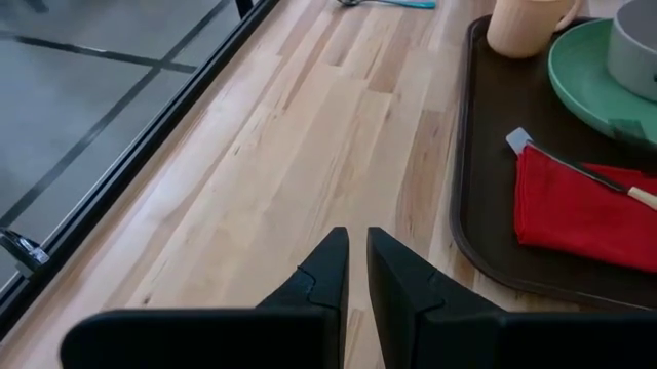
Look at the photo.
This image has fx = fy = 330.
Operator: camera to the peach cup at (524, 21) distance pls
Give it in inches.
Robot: Looks like 17.3 in.
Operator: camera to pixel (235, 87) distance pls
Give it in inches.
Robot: Looks like 19.5 in.
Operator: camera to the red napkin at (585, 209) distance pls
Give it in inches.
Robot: Looks like 12.5 in.
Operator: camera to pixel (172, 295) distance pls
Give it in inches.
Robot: Looks like 12.6 in.
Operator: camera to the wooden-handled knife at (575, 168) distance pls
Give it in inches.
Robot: Looks like 13.6 in.
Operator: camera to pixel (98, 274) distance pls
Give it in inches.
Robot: Looks like 13.3 in.
